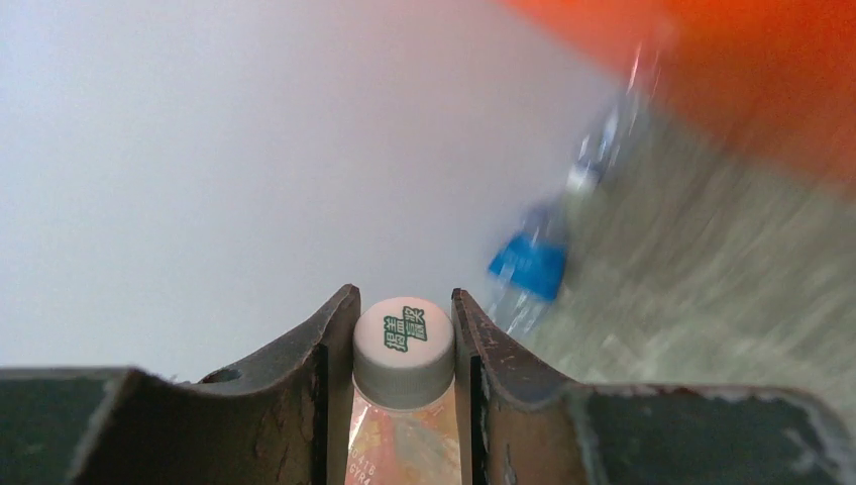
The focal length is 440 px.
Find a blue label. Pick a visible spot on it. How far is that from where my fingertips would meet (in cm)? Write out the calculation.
Where the fingertips would meet: at (409, 296), depth ≈ 14.9 cm
Blue label: at (530, 260), depth ≈ 48.9 cm
Forward = object depth - fingertip depth = 48.9 - 14.9 = 34.0 cm
Right of the fingertips ≈ 12.2 cm
Down from the fingertips ≈ -0.1 cm
Total distance = √(forward² + right² + down²) = √(34.0² + 12.2² + (-0.1)²) = 36.1 cm
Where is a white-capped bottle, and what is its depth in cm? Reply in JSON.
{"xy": [405, 406], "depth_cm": 12.0}
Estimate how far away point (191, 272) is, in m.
0.424
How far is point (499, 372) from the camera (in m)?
0.078
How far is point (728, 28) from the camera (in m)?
0.406
